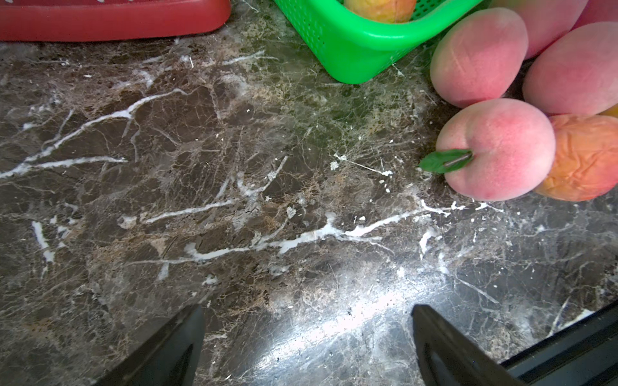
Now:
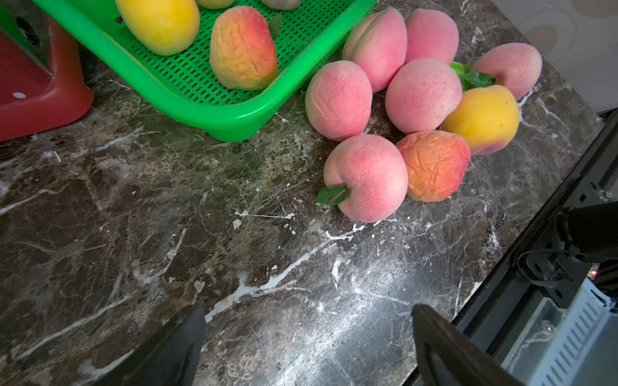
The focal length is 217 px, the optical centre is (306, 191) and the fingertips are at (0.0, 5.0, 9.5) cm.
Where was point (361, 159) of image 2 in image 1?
[508, 121]
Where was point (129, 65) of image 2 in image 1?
out of view
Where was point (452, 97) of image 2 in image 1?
out of view
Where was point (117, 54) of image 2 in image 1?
out of view
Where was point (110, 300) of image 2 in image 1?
[216, 200]
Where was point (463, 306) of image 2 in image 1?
[562, 328]
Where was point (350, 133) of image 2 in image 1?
[483, 97]
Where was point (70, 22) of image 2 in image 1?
out of view
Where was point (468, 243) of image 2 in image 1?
[587, 264]
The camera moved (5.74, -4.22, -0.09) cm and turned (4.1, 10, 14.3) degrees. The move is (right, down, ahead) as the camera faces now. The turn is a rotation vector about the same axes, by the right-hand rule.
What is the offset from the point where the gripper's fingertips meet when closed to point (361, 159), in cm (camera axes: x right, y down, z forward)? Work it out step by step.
Same point in image 1: (508, 121)
Lens distortion: small
With the camera's turn undone = (508, 121) rotated by (-4.1, -10, -14.3) degrees = (426, 109)
Shift in x = 426 - 361 = 65 px
Pixels from centre = 426 - 306 = 120 px
Depth = (focal length × move right - pixels from centre × move ahead) / shift = (217 × 5.74 - 120 × (-0.09)) / 65 = (1245.58 - (-10.8)) / 65 = 1256.38 / 65 = 19.3 cm
Right of the camera ≈ 4.9 cm
Down from the camera ≈ -2.7 cm
From the fingertips = (right, down, depth) - fingertips = (4.9, -2.7, 19.3) - (0.0, 5.0, 9.5) = (4.9, -7.7, 9.8) cm
If I closed now, would that point be between the fingertips? no
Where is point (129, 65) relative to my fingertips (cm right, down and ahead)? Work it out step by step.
Same point in image 1: out of view, so can't triangulate
Depth by eye ≈ 14.6 cm
Right of the camera ≈ -12.0 cm
Down from the camera ≈ -8.0 cm
From the fingertips = (right, down, depth) - fingertips = (-12.0, -8.0, 14.6) - (0.0, 5.0, 9.5) = (-12.0, -13.0, 5.1) cm
If I closed now, would that point be between the fingertips? no
